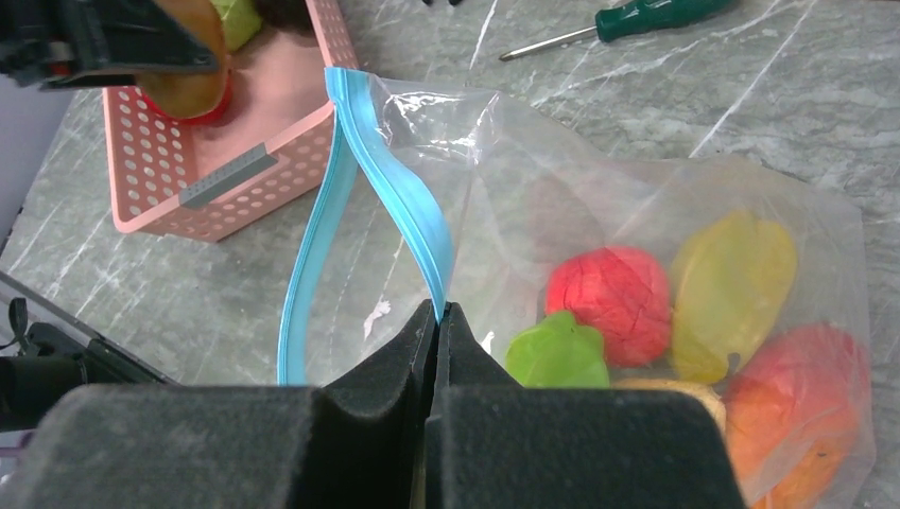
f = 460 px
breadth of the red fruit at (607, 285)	0.06 m
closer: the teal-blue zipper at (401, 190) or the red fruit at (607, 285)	the teal-blue zipper
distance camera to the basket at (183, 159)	0.43 m
